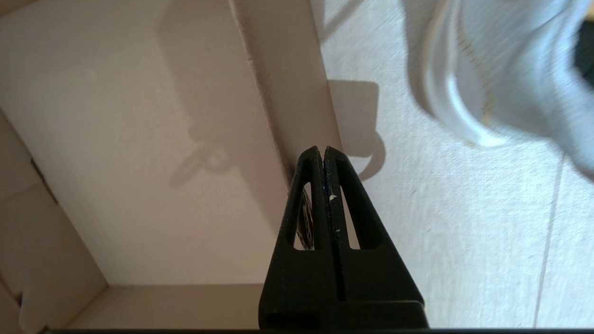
Prompt: Checking: how far is the point at (x=502, y=284) from my camera right now? Measure in cm.
Response: about 25.3 cm

Prompt: Give the depth of the point at (x=149, y=80) relative to the camera. Measure in cm.
Response: about 24.2 cm

Prompt: is the point at (x=65, y=147) behind the point at (x=198, y=23) depth-wise
Yes or no?
Response: yes

